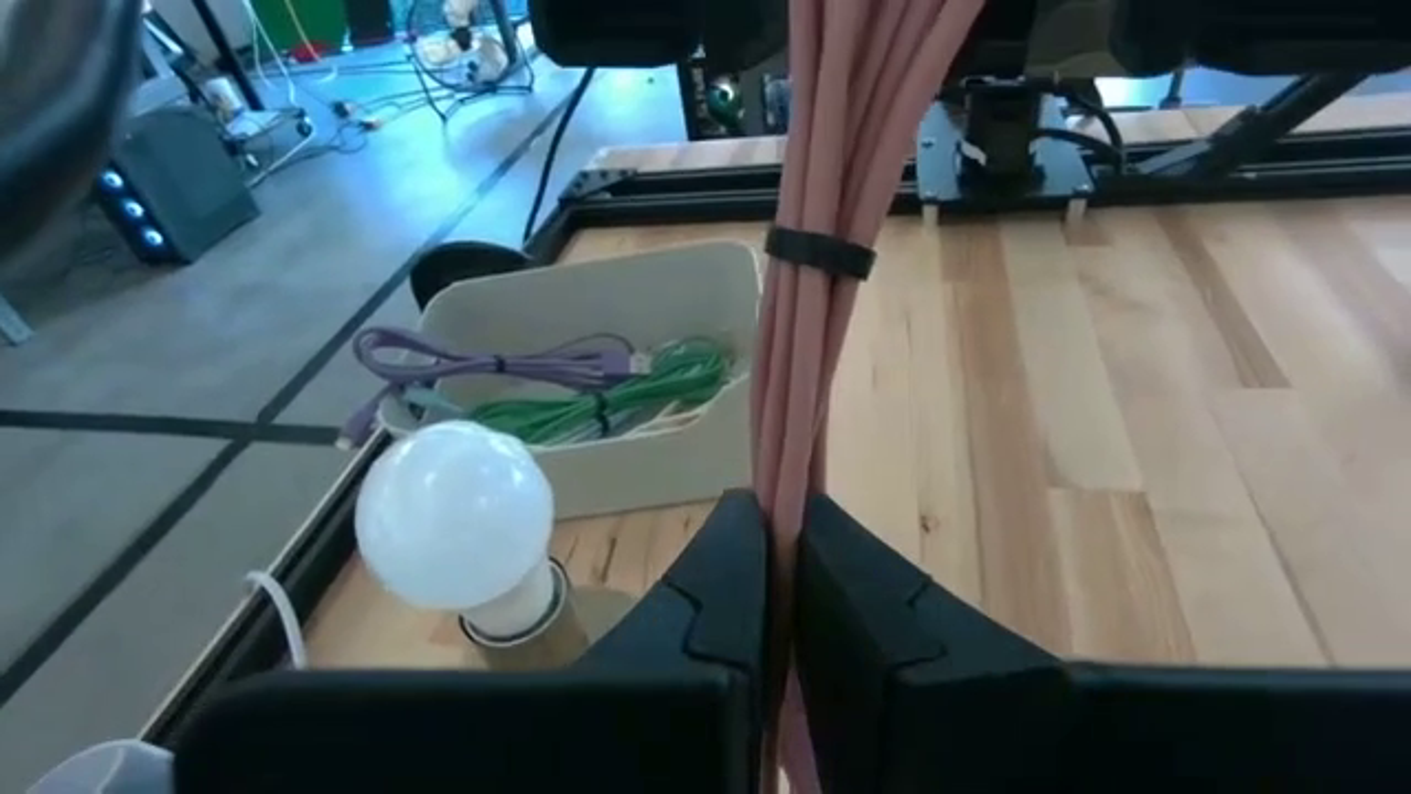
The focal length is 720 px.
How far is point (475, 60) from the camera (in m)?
3.573
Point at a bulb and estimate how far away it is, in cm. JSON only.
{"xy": [455, 512], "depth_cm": 20.4}
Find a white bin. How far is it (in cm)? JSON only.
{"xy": [662, 453], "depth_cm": 34.1}
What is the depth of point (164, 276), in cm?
275.2
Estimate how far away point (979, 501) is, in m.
0.348
